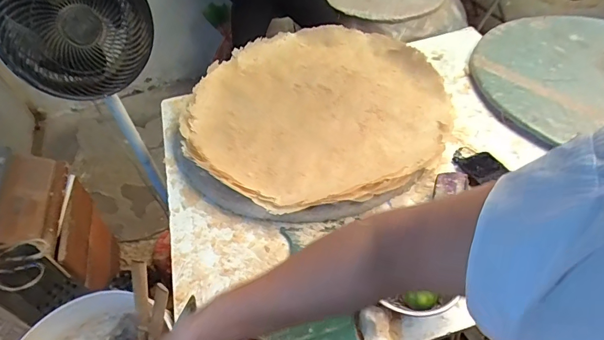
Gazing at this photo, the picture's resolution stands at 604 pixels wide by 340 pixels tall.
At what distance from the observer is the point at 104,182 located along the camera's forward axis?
73.53 inches

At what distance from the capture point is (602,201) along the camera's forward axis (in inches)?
7.33

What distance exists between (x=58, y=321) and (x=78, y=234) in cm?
54.0

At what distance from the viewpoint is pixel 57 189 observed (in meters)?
1.19

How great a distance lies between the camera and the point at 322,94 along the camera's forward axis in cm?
98.8

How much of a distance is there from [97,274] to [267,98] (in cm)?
92.0

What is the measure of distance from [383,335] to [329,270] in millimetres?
265

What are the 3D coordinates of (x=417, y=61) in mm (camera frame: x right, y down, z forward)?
(298, -280, 1009)

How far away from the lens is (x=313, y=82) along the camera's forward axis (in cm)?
102.4

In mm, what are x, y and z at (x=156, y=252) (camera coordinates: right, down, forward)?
(-557, 314, 1501)

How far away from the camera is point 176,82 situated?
7.970ft

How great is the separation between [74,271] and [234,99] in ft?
2.22

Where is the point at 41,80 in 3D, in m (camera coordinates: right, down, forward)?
(-0.492, -0.169, 0.741)

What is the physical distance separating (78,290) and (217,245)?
503 mm

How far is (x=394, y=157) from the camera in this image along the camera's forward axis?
823mm

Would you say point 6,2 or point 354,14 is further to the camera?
point 354,14

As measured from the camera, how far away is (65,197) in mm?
1205

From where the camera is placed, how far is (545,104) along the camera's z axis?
85.9 cm

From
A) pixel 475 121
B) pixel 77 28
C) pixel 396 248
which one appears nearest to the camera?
pixel 396 248

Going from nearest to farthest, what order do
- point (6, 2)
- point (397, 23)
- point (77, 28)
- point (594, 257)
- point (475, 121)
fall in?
point (594, 257) < point (6, 2) < point (77, 28) < point (475, 121) < point (397, 23)

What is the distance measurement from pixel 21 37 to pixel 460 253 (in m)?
0.80

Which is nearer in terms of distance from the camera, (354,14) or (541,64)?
(541,64)

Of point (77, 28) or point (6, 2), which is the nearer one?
point (6, 2)
